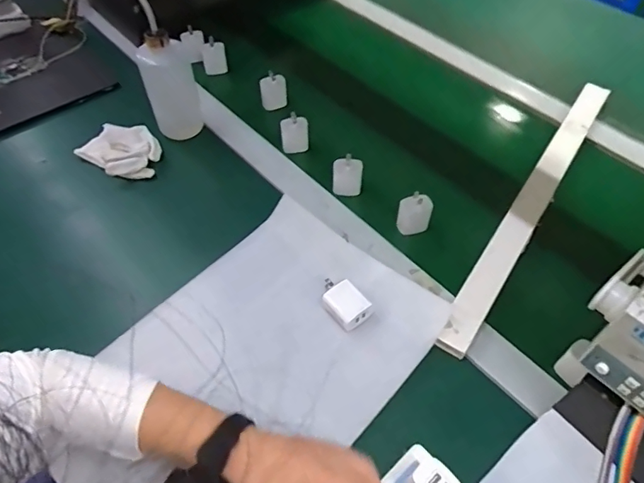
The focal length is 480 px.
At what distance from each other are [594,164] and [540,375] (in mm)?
385

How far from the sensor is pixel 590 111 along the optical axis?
2.556 ft

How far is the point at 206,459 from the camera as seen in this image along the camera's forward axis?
0.426 meters

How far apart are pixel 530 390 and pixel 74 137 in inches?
28.49

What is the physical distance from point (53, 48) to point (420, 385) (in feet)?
2.864

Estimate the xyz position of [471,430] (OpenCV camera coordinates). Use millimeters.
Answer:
(151, 192, 482)

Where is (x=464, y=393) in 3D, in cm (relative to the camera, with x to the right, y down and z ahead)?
(15.1, 16.1, 50.4)

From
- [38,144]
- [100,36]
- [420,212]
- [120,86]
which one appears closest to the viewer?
[420,212]

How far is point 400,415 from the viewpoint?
491 millimetres

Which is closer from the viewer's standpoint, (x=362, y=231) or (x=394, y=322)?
(x=394, y=322)

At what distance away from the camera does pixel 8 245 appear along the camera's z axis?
26.87 inches

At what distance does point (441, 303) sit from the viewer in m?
0.546

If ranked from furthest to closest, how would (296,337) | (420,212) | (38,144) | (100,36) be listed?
(100,36), (38,144), (420,212), (296,337)

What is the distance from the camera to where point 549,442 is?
1.508 ft

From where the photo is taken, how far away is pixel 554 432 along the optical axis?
461mm

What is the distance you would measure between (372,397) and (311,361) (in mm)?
78

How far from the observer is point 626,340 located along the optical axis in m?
0.360

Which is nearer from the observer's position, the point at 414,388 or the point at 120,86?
the point at 414,388

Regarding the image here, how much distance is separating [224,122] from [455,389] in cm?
52.6

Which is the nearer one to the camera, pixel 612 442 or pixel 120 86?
pixel 612 442

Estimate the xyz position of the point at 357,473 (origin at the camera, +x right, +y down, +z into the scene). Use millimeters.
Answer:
(30, 194, 397)

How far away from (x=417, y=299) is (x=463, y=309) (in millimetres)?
54

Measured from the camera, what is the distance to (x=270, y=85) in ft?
2.636
